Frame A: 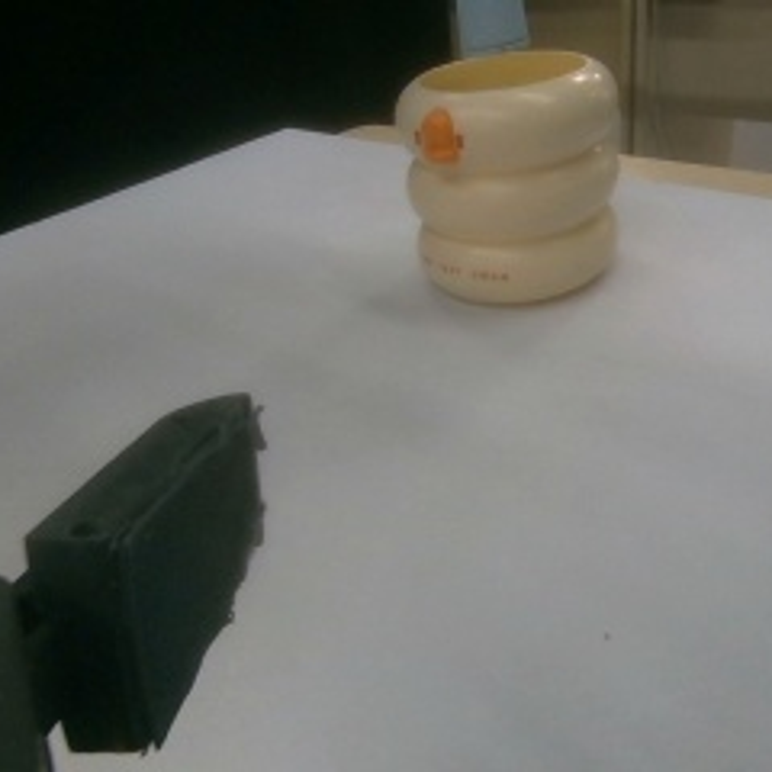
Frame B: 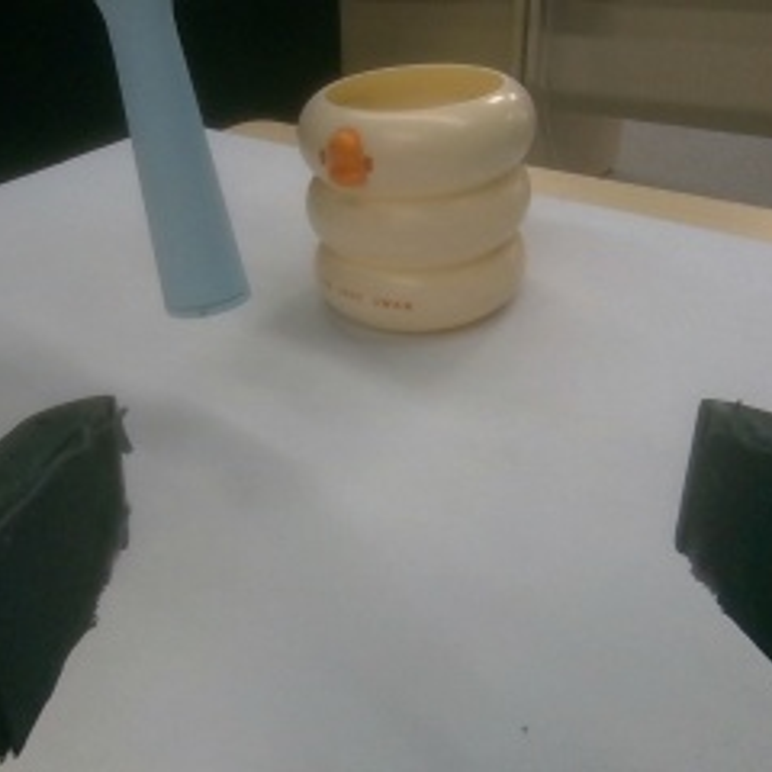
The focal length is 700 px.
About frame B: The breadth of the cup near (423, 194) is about 0.097 meters.
